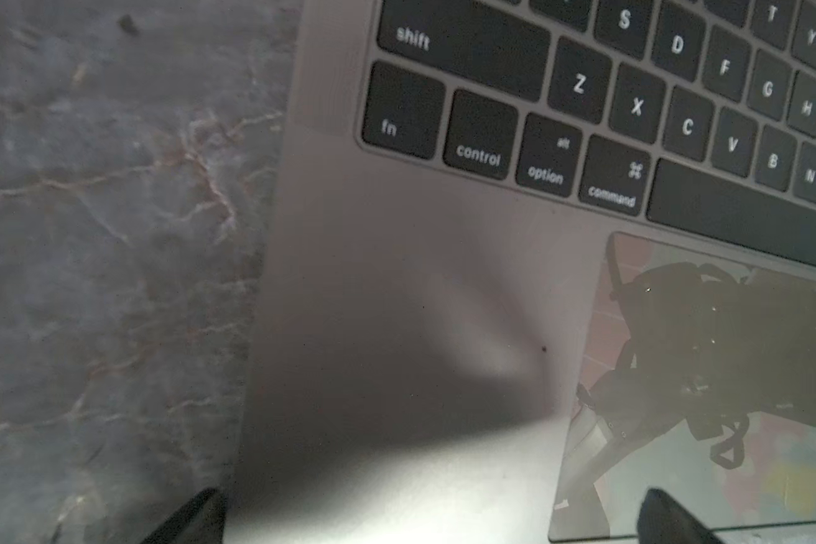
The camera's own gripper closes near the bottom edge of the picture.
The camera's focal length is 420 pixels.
### If the end effector should aim straight at the laptop at (644, 238), what in-plane move is needed?
A) 62 mm to the right; 44 mm down
B) 62 mm to the left; 44 mm up
C) 62 mm to the left; 44 mm down
D) 62 mm to the right; 44 mm up
D

### How far forward along the gripper's axis does the laptop at (644, 238) sit relative to the gripper's fingertips?
A) 49 mm
B) 30 mm
A

